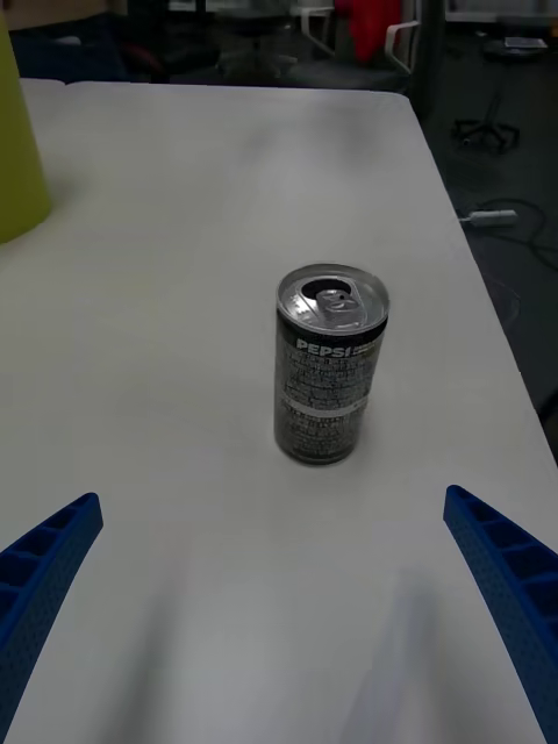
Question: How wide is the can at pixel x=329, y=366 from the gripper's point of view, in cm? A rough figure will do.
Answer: It's about 5cm across.

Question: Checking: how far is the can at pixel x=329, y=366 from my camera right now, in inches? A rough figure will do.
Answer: The camera is 8in from the can at pixel x=329, y=366.

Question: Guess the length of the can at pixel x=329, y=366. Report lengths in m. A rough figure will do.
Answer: 0.11m.

